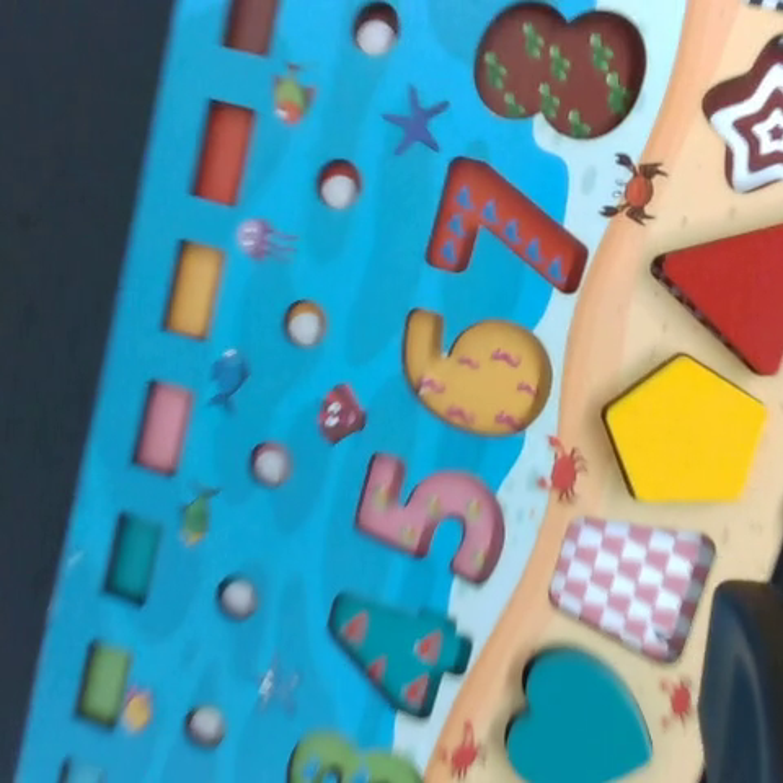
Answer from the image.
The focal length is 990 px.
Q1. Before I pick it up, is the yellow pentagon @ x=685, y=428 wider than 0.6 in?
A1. yes

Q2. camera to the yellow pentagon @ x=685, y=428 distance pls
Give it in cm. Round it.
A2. The camera is 22 cm from the yellow pentagon @ x=685, y=428.

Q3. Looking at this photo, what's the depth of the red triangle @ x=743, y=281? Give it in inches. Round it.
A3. Roughly 8 in.

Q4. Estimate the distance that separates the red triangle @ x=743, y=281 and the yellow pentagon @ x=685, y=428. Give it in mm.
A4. Looks like 34 mm.

